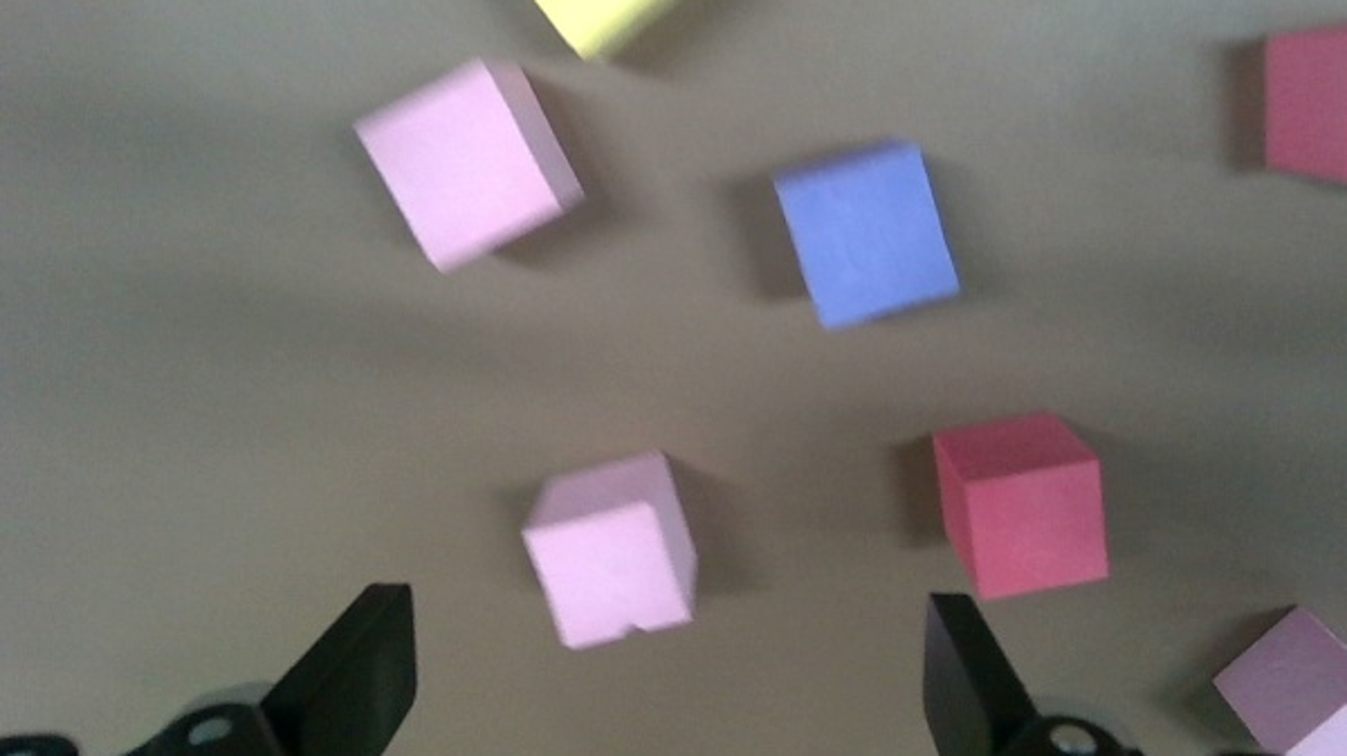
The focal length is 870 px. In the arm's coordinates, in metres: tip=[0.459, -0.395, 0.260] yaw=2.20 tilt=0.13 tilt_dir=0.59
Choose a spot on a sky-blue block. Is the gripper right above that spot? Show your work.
Sky-blue block: at (860, 209)
Going straight down, the gripper lands at: (706, 315)
Offset right in the picture ≈ 0.065 m
Offset up in the picture ≈ 0.058 m
Picture right, in the arm's axes = (cos(yaw), sin(yaw)) = (cos(2.20), sin(2.20)) = (-0.589, 0.808)
Picture up, in the arm's axes = (-sin(yaw), cos(yaw)) = (-0.808, -0.589)
Move = offset right · picture right + offset up · picture up = 0.065 · (-0.589, 0.808) + 0.058 · (-0.808, -0.589) = (-0.085, 0.018) m
Goal = tip + move = (0.459, -0.395) + (-0.085, 0.018) = (0.374, -0.377) m
Distance to move = √((-0.085)² + 0.018²) = 0.087 m
Lined up (within 0.02 m)? 0.087 ≥ 0.02, so no
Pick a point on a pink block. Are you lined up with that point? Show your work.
Pink block: at (465, 153)
Going straight down, the gripper lands at: (706, 315)
Offset right in the picture ≈ -0.093 m
Offset up in the picture ≈ 0.083 m
Picture right, in the arm's axes = (cos(yaw), sin(yaw)) = (cos(2.20), sin(2.20)) = (-0.589, 0.808)
Picture up, in the arm's axes = (-sin(yaw), cos(yaw)) = (-0.808, -0.589)
Move = offset right · picture right + offset up · picture up = -0.093 · (-0.589, 0.808) + 0.083 · (-0.808, -0.589) = (-0.012, -0.124) m
Goal = tip + move = (0.459, -0.395) + (-0.012, -0.124) = (0.447, -0.519) m
Distance to move = √((-0.012)² + (-0.124)²) = 0.125 m
Lined up (within 0.02 m)? 0.125 ≥ 0.02, so no
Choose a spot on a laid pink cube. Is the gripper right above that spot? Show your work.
Laid pink cube: at (1314, 703)
Going straight down, the gripper lands at: (706, 315)
Offset right in the picture ≈ 0.292 m
Offset up in the picture ≈ -0.188 m
Picture right, in the arm's axes = (cos(yaw), sin(yaw)) = (cos(2.20), sin(2.20)) = (-0.589, 0.808)
Picture up, in the arm's axes = (-sin(yaw), cos(yaw)) = (-0.808, -0.589)
Move = offset right · picture right + offset up · picture up = 0.292 · (-0.589, 0.808) + (-0.188) · (-0.808, -0.589) = (-0.020, 0.347) m
Goal = tip + move = (0.459, -0.395) + (-0.020, 0.347) = (0.439, -0.048) m
Distance to move = √((-0.020)² + 0.347²) = 0.348 m
Lined up (within 0.02 m)? 0.348 ≥ 0.02, so no
